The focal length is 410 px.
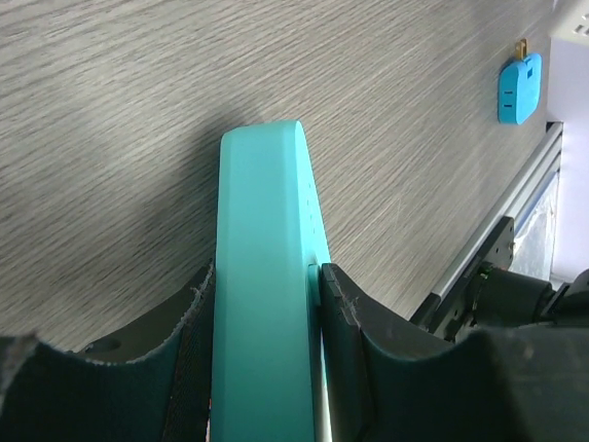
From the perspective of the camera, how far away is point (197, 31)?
0.151 m

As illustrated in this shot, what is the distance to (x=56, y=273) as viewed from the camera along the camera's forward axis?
13.2cm

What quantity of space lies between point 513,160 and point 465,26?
197 mm

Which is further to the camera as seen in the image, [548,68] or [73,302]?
[548,68]

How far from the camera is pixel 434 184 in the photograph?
0.318m

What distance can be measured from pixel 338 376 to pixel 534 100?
41.0 cm

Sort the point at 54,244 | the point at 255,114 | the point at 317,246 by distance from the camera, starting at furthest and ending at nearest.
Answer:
1. the point at 255,114
2. the point at 317,246
3. the point at 54,244

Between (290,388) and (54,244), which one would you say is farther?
(54,244)

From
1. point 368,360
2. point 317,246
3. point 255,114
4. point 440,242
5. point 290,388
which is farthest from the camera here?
point 440,242

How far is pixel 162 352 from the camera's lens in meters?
0.067

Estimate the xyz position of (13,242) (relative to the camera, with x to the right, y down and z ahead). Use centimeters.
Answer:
(-8.7, 0.7, 12.1)

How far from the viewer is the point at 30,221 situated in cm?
12.4

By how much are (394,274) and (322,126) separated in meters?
0.139

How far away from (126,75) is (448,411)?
137 millimetres

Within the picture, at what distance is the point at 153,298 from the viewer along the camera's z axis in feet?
0.527

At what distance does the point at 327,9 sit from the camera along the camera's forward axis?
0.198 m

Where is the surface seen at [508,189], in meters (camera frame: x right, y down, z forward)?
(0.236, -0.035, 0.450)

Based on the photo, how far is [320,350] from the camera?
0.130 metres

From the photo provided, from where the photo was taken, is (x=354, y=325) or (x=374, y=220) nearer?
(x=354, y=325)

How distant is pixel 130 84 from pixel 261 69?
0.061 m

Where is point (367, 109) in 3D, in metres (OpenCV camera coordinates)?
(0.043, -0.065, 0.237)

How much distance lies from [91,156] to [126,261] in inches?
1.60

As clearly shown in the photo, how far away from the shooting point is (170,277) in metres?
0.164
